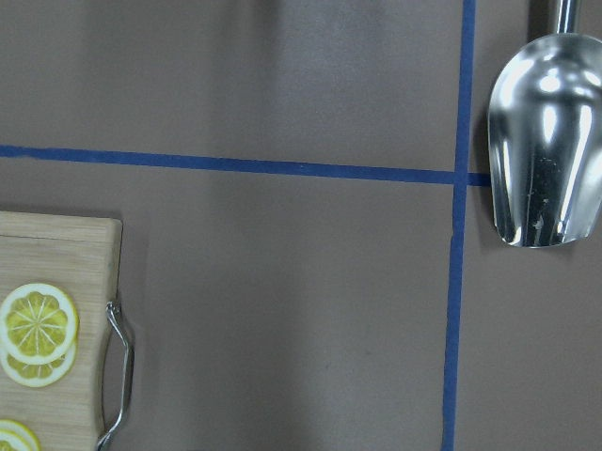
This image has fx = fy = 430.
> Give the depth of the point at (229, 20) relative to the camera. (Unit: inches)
13.8 inches
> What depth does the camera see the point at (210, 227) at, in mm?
342 millimetres
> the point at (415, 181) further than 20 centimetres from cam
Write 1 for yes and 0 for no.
1
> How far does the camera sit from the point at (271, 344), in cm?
33.6 centimetres
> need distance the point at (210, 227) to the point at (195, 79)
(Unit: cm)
12.0 centimetres
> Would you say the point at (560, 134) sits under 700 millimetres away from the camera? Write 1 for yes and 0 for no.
1
